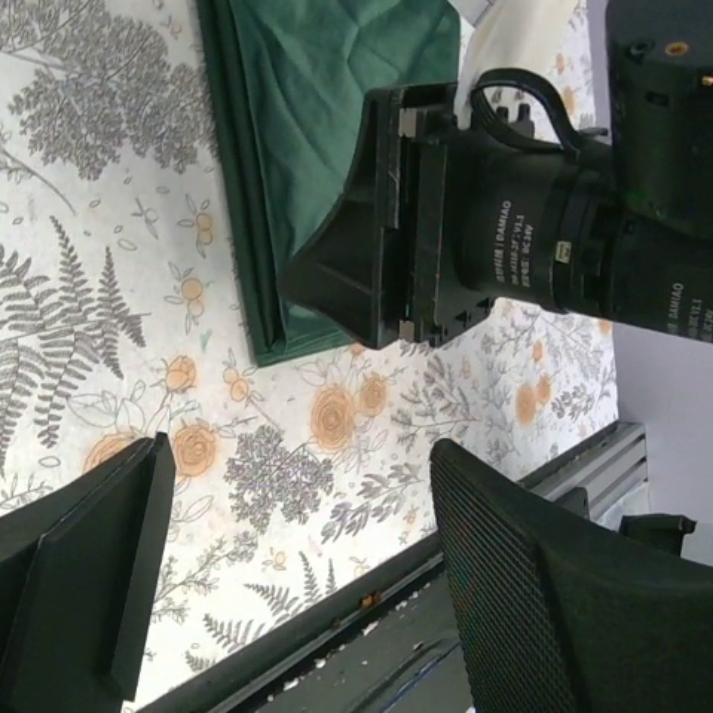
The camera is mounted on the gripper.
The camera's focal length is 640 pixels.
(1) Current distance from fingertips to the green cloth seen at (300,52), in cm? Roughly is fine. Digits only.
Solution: 31
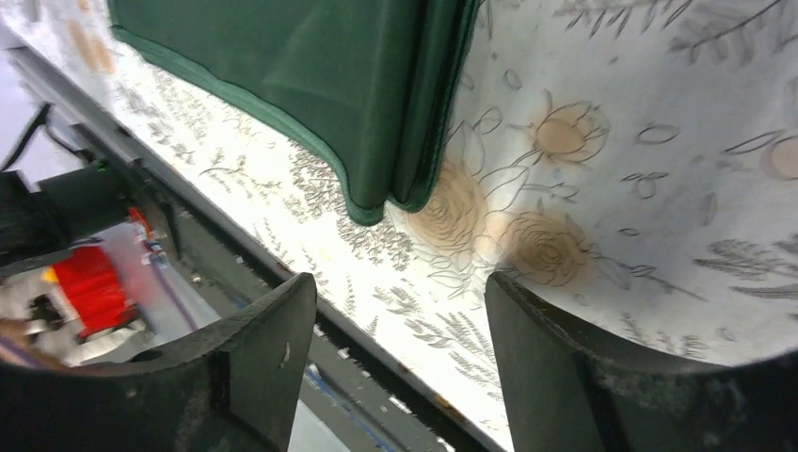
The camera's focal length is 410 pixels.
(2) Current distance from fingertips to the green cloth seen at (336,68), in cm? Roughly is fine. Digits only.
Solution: 8
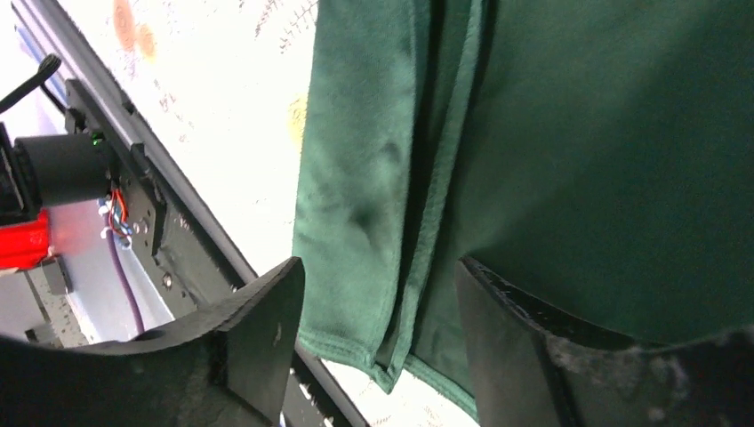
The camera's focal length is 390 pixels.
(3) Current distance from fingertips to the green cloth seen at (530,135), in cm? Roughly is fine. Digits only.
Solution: 7
